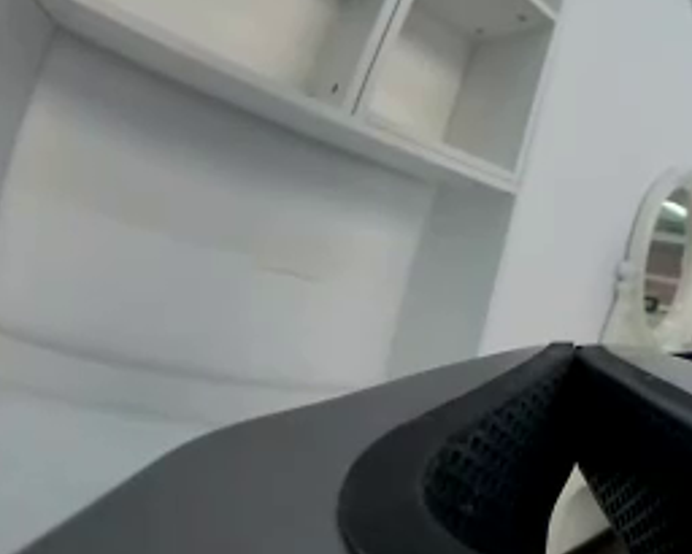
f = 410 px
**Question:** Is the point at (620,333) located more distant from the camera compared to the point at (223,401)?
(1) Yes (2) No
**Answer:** 1

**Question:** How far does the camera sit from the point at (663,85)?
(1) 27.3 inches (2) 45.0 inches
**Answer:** 2

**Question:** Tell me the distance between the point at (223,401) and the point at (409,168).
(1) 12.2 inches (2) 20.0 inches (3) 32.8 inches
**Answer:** 2

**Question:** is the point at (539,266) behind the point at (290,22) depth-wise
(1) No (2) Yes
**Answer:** 2

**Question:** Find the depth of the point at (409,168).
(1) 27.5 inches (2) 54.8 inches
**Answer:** 1

